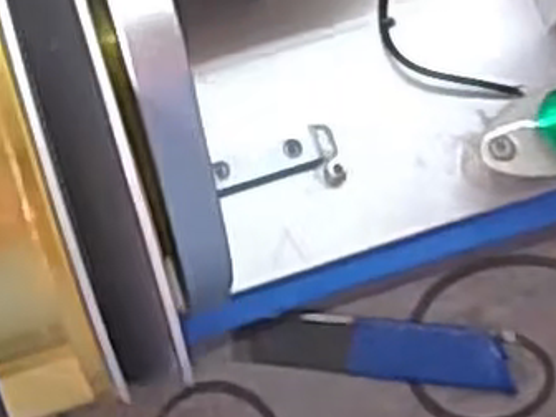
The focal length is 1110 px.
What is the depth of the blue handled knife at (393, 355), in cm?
37.3
